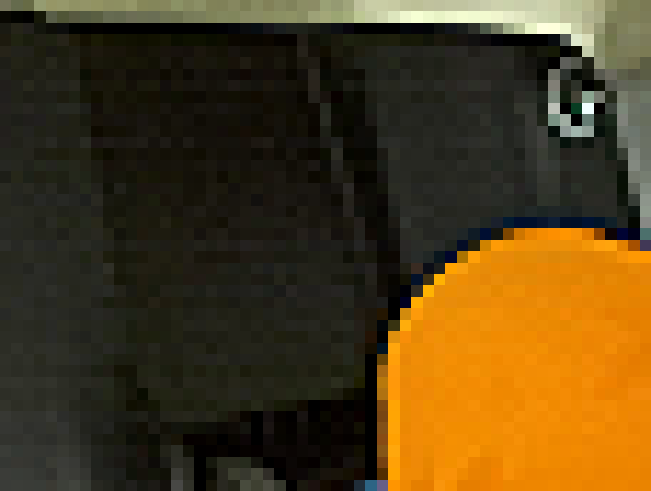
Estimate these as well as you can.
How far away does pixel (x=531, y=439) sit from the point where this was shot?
5.4 inches
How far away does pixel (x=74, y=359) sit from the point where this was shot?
19.4 inches
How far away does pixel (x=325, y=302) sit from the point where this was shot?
24.8 inches
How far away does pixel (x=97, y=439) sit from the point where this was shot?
19.2 inches
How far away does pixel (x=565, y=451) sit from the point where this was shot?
5.2 inches
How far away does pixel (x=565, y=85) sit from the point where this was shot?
28.9 inches
